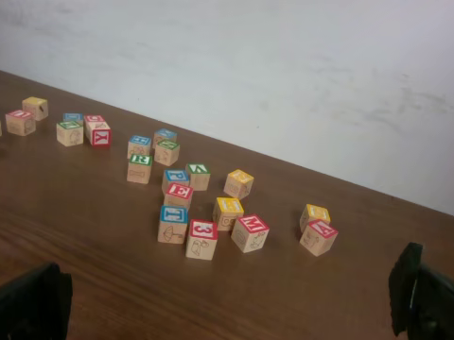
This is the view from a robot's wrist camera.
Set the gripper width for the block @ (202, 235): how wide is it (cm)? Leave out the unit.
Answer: 3.0
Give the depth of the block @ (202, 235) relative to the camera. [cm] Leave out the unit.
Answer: 32.9
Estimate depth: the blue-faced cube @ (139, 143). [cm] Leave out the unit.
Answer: 48.6
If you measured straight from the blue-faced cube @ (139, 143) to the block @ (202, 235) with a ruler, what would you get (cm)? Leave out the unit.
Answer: 22.0
